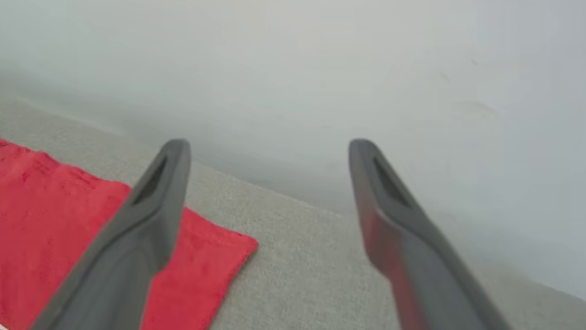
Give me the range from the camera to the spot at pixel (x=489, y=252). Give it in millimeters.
612
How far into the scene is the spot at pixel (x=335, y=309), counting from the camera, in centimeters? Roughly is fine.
33
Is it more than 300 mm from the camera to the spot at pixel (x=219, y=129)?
Yes.
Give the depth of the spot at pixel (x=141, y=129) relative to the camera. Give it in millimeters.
661
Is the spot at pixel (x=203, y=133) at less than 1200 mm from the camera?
Yes.
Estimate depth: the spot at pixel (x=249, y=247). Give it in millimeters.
359
